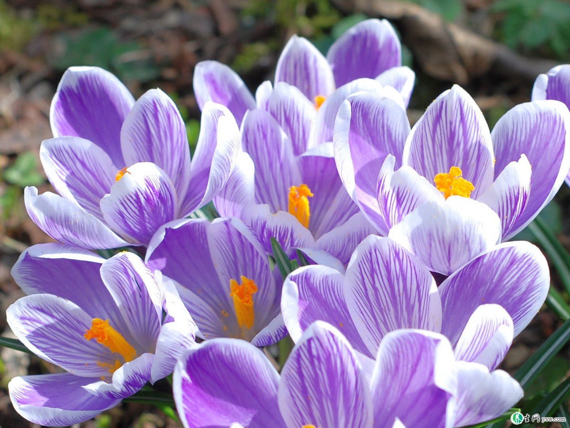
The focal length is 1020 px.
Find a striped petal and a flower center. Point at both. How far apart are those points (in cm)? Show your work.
Striped petal: at (390, 291), depth ≈ 21.2 cm
Flower center: at (243, 300), depth ≈ 23.1 cm
Offset across the image ≈ 3.0 cm
Depth offset = 23.1 − 21.2 = 1.9 cm
Straight-line distance = √(offset across the image² + depth offset²) = √(3.0² + 1.9²) = 3.6 cm
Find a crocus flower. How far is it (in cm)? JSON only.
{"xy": [337, 385], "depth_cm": 19.9}
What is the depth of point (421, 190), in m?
0.212
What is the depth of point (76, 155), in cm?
25.2
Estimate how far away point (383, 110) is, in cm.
22.6
